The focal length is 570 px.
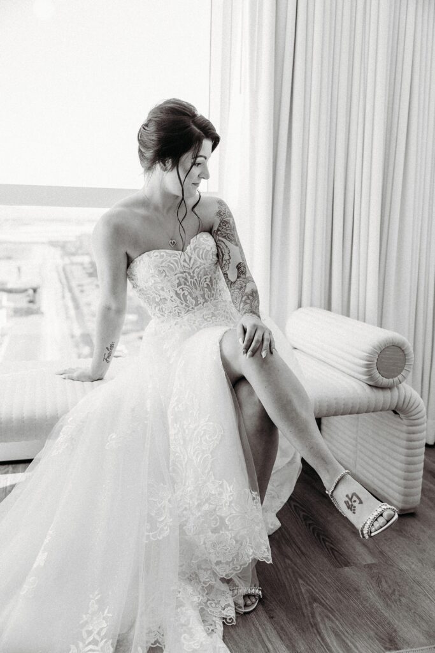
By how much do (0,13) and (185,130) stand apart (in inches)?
44.4

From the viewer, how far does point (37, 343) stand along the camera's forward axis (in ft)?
8.64

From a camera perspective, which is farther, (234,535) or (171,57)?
(171,57)

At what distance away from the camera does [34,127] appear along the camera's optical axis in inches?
95.3

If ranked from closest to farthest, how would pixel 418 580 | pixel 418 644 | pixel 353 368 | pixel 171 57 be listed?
pixel 418 644, pixel 418 580, pixel 353 368, pixel 171 57

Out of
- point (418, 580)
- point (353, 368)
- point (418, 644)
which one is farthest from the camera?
point (353, 368)

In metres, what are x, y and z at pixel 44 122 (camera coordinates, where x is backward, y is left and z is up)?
(-2.43, 0.74, 0.87)

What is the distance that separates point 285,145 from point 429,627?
1.97m

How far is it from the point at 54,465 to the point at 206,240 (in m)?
0.88

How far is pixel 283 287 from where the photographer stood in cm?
274

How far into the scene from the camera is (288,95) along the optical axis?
2543 millimetres

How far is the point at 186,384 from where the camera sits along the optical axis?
1.61 meters

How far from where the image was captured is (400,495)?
83.8 inches

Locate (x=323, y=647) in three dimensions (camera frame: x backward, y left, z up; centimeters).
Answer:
(-142, -27, -80)

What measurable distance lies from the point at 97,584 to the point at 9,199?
1671 mm

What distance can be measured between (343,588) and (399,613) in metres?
0.17

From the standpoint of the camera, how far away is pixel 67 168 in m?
2.48

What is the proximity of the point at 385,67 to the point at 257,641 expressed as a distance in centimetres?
240

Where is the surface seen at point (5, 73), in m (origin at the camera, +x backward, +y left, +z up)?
(-2.35, 0.88, 1.05)

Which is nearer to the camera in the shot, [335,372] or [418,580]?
[418,580]

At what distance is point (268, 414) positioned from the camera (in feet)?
5.16

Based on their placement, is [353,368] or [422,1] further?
[422,1]

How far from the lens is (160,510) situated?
146cm
